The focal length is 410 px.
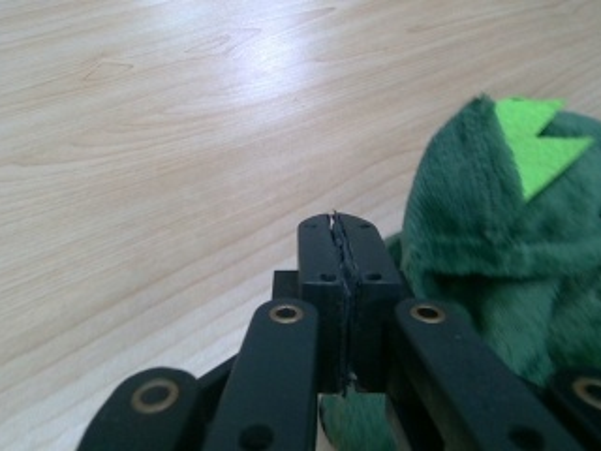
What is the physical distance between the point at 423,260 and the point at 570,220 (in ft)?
0.16

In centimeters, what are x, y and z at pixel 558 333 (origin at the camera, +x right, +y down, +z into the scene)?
(6.7, 2.8, 10.7)

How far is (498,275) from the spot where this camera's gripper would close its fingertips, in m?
0.05

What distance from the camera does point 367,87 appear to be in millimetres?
282

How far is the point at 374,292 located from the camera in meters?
0.08

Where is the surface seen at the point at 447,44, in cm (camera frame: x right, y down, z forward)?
(11.6, -14.3, 32.2)

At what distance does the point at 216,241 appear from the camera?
0.665 feet

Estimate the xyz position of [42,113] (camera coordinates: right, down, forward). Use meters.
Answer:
(-0.152, -0.066, 0.235)

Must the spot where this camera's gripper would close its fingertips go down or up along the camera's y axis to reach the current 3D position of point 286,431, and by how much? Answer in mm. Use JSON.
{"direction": "down", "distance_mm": 17}

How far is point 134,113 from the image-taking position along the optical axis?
243 mm

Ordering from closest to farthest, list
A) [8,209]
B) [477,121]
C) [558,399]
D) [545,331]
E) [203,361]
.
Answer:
[558,399]
[545,331]
[477,121]
[203,361]
[8,209]

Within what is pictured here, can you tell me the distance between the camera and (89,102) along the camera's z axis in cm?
24.4

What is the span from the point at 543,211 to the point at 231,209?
141mm

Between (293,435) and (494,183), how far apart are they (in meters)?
0.11

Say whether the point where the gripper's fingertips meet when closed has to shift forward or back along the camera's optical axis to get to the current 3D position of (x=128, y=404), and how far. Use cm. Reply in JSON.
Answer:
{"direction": "back", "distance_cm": 5.9}

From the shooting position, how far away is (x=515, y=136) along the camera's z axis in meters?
0.14

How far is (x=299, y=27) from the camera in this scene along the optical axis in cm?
31.2

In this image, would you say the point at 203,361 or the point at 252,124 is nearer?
the point at 203,361

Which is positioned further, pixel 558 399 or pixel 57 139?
pixel 57 139

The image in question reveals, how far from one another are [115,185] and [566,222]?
0.20m

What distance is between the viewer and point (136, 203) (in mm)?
209

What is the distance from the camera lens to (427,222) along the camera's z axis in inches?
4.98

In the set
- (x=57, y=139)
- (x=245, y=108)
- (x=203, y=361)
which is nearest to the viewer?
(x=203, y=361)

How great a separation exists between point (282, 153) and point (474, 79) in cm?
16.4

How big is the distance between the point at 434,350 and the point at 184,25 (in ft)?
1.01

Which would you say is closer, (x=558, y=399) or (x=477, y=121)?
(x=558, y=399)

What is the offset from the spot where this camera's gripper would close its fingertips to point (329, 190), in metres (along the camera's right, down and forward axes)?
(0.009, -0.027, 0.115)
